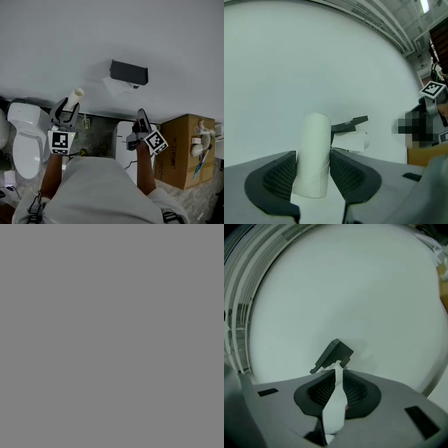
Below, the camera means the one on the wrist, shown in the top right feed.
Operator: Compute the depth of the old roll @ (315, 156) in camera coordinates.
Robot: 10.6 cm.
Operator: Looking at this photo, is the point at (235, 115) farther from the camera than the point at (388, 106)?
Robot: No.
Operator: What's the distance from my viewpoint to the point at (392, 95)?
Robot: 81.8 cm.
